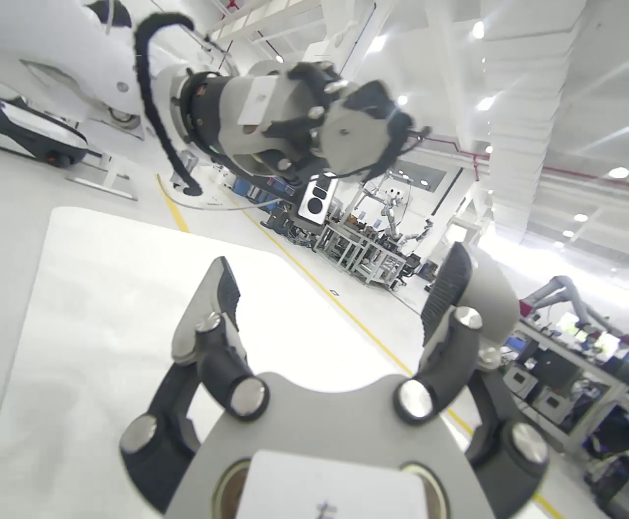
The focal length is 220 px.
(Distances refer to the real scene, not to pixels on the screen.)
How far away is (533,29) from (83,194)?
5.795 m

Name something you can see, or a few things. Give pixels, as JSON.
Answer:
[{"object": "zip tie", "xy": [416, 136]}]

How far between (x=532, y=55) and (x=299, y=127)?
209.04 inches

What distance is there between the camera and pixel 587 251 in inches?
213.60

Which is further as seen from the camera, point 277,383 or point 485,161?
point 485,161

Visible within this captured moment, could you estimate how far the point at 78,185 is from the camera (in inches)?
76.47

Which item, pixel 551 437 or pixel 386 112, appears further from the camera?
pixel 551 437

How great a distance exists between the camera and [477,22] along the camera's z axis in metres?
3.507

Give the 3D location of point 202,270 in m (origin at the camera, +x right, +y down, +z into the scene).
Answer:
(-0.309, 0.064, 0.515)

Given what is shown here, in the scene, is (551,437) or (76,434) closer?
(76,434)

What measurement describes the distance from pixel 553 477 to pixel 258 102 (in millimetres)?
3003

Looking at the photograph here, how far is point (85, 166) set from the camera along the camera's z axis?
2277mm

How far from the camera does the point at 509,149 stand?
4.950m

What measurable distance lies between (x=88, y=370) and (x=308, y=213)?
0.930 feet

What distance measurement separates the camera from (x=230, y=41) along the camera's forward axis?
6.238 m

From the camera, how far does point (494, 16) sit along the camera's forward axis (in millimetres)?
3261

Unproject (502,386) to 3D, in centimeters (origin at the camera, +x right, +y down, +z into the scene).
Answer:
(5.3, 4.5, 6.9)

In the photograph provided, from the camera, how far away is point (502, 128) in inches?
182.49
